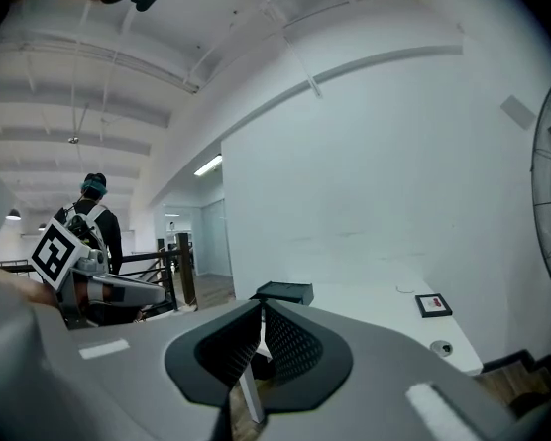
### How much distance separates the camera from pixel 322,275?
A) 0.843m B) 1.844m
A) 0.843m

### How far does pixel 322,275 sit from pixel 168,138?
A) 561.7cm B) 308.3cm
B) 308.3cm

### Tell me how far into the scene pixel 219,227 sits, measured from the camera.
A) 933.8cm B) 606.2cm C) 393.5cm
C) 393.5cm

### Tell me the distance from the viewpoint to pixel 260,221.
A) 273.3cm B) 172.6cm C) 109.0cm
C) 109.0cm

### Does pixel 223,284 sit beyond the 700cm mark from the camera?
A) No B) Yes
A) No

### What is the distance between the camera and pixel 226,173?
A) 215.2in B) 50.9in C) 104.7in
B) 50.9in

